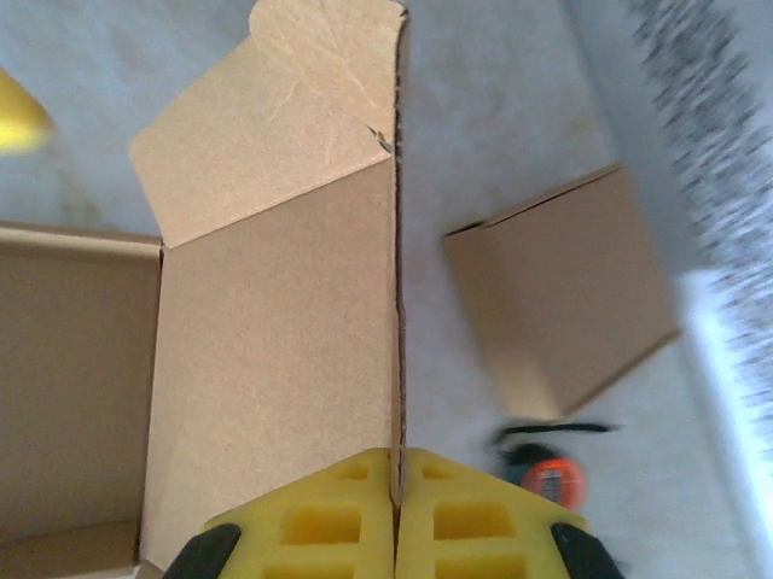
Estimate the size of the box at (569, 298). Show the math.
Actual size ≈ 14.8 cm
Edge pixels: (529, 201), (606, 385)
Size in pixels = √((606 - 529)² + (385 - 201)²) = 199 px
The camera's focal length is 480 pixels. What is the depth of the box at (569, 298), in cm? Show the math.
Distance = focal length × actual size / size in pixels = 480 × 14.8 / 199 = 35.7 cm
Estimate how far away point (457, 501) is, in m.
0.071
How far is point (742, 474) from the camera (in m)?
0.495
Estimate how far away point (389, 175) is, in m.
0.127
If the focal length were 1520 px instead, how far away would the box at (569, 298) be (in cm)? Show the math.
Distance = focal length × actual size / size in pixels = 1520 × 14.8 / 199 = 113.0 cm
